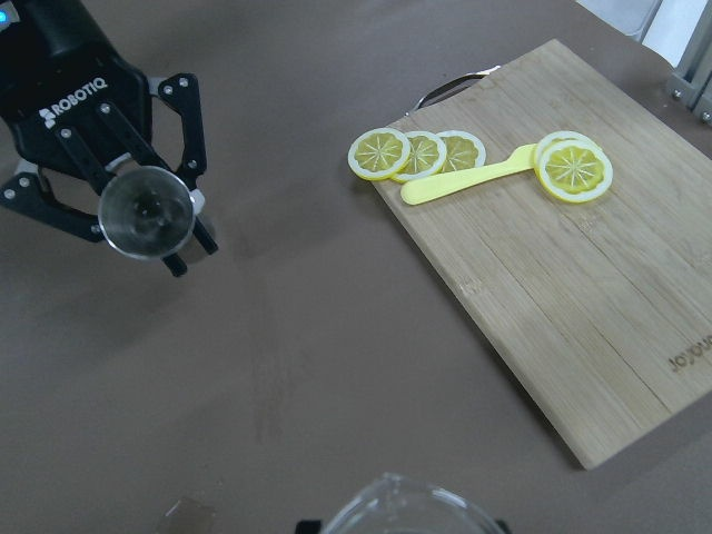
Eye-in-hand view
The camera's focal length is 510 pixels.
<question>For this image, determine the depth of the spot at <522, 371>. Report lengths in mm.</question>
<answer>about 360 millimeters</answer>
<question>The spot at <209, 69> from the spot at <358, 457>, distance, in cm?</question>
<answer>about 46.8 centimeters</answer>
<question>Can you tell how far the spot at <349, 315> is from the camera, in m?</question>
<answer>about 0.416 meters</answer>
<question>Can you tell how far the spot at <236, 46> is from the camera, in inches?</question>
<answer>about 24.1 inches</answer>
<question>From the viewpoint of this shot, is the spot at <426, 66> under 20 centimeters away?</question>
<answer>no</answer>
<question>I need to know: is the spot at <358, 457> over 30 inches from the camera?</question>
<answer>no</answer>
